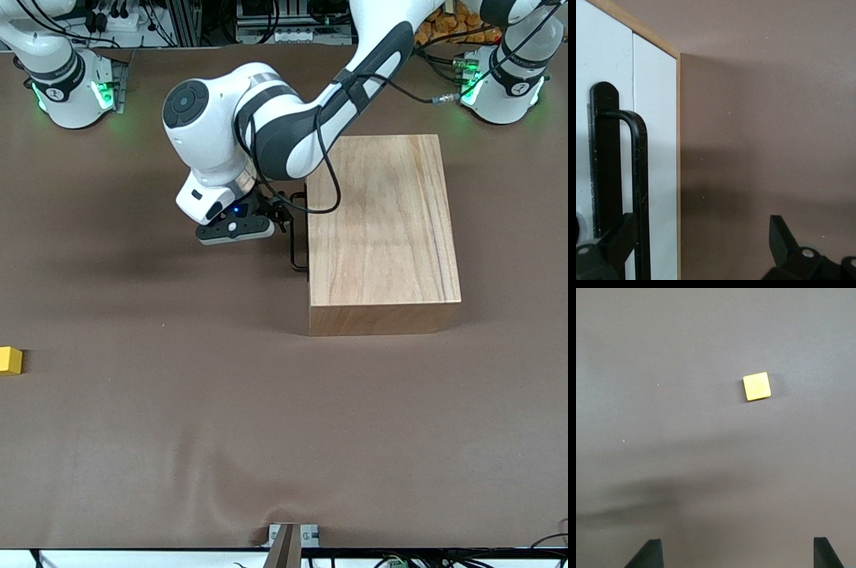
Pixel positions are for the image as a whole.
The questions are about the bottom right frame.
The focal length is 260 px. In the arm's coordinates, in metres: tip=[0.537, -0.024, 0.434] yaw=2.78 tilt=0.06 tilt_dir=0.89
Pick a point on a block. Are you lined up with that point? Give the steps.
Block: at (757, 387)
Where the gripper would land: (752, 441)
Offset right in the image ≈ 0.012 m
Offset up in the image ≈ 0.120 m
Image right, in the arm's axes = (cos(yaw), sin(yaw)) = (cos(2.78), sin(2.78)) = (-0.935, 0.354)
Image up, in the arm's axes = (-sin(yaw), cos(yaw)) = (-0.354, -0.935)
Move = offset right × image right + offset up × image up = 0.012 × (-0.935, 0.354) + 0.120 × (-0.354, -0.935) = (-0.054, -0.108) m
Target = tip + move = (0.537, -0.024) + (-0.054, -0.108) = (0.483, -0.132) m
Distance to move = √((-0.054)² + (-0.108)²) = 0.121 m
Lined up (within 0.02 m)? 0.121 ≥ 0.02, so no
